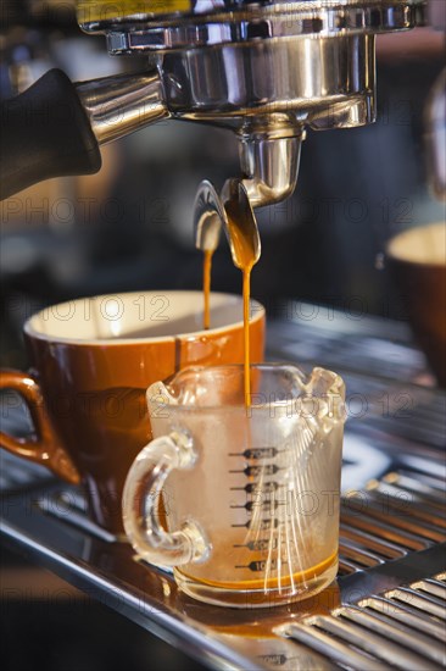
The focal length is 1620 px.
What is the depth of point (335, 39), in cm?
46.0
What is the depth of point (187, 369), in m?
0.509
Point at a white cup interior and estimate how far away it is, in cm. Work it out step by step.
Location: (137, 316)
Opposite edges: (27, 323), (261, 306)
Span in the image = sqrt((261 - 27)^2 + (323 - 306)^2) = 235 px
True span ≈ 8.3 cm
Depth = focal length * true span / span in the image = 1620 * 8.3 / 235 = 57.2 cm
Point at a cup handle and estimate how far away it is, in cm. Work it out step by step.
Location: (149, 505)
Opposite edges: (155, 439), (165, 565)
Span in the image = sqrt((165 - 155)^2 + (565 - 439)^2) = 126 px
True span ≈ 3.6 cm
Depth = focal length * true span / span in the image = 1620 * 3.6 / 126 = 46.3 cm
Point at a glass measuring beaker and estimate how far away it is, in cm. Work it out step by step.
Location: (240, 483)
Opposite edges: (226, 603), (257, 366)
Span in the image = sqrt((257 - 226)^2 + (603 - 366)^2) = 239 px
True span ≈ 6.9 cm
Depth = focal length * true span / span in the image = 1620 * 6.9 / 239 = 46.8 cm
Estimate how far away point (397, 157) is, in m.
0.681
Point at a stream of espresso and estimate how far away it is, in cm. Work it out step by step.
Location: (207, 287)
Opposite edges: (206, 249), (206, 330)
Span in the image = 330 - 249 = 81 px
True span ≈ 2.7 cm
Depth = focal length * true span / span in the image = 1620 * 2.7 / 81 = 54.0 cm
